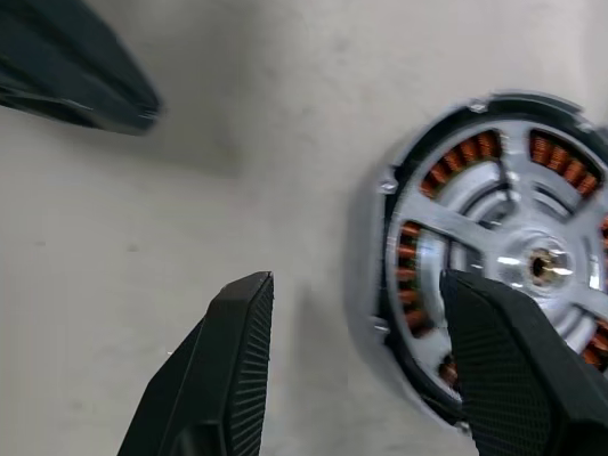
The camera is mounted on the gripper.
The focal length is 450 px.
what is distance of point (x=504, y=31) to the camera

16.0 centimetres

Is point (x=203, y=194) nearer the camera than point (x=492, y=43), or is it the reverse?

point (x=203, y=194)

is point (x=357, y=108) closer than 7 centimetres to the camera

no

